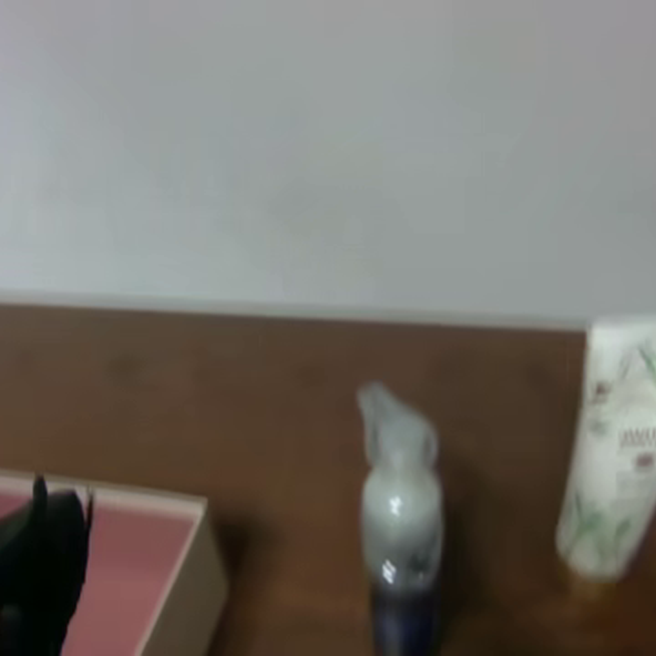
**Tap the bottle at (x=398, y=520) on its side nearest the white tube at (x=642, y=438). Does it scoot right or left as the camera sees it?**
Left

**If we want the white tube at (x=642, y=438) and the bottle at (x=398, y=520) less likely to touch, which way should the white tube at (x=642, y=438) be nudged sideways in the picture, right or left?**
Right

